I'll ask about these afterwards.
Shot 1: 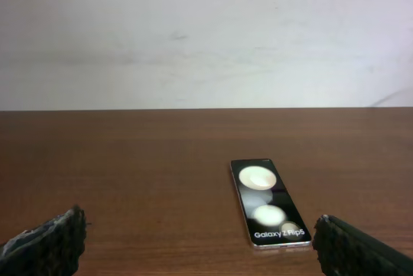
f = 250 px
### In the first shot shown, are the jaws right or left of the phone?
left

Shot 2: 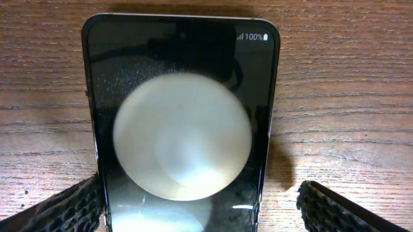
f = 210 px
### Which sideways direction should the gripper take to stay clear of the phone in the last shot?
right

